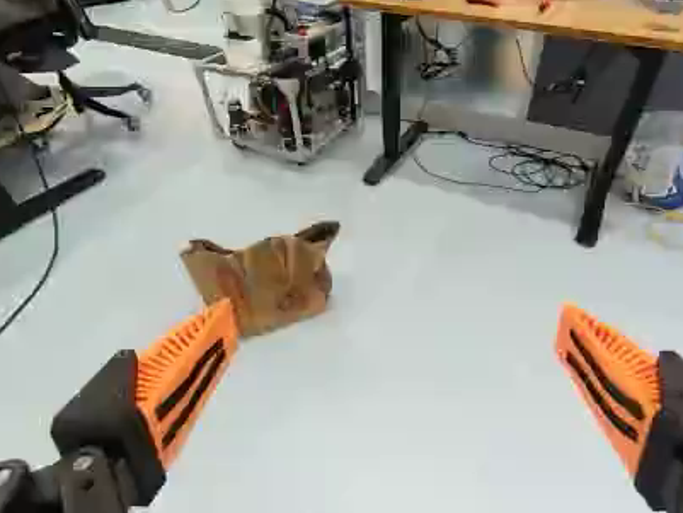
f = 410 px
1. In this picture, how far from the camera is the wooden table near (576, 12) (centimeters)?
About 109.4 cm.
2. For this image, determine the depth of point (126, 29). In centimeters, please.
About 345.3 cm.
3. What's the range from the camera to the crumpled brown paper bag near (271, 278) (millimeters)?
About 1131 mm.
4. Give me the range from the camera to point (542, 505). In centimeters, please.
About 84.6 cm.
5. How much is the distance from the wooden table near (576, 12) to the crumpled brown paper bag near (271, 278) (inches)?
About 46.8 in.
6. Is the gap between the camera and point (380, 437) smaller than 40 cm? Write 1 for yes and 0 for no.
0
